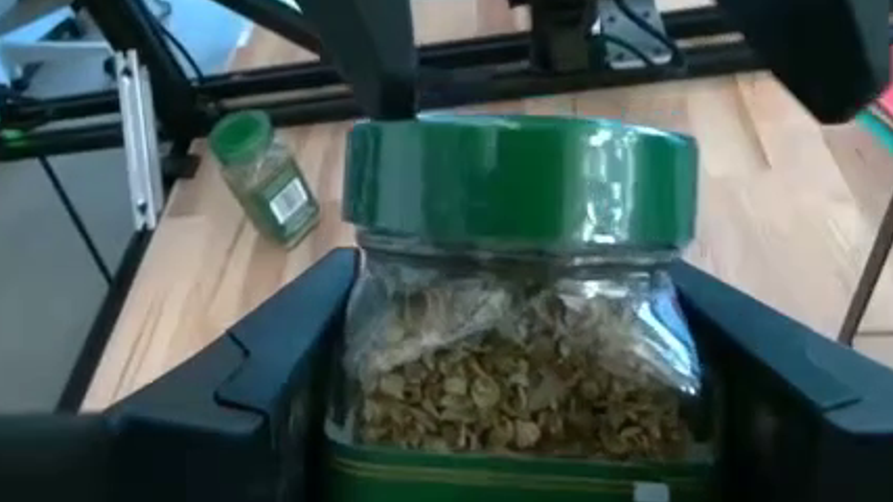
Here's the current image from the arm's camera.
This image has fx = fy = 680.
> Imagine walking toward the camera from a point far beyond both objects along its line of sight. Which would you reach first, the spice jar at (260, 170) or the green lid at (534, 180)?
The spice jar.
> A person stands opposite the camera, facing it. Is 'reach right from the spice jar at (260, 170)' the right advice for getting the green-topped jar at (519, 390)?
No.
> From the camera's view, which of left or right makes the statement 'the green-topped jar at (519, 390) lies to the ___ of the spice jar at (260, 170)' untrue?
Left.
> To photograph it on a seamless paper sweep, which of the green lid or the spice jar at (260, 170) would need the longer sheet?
The spice jar.
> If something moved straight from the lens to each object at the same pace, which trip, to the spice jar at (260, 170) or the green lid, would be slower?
The spice jar.
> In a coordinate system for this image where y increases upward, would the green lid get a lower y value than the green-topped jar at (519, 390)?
No.
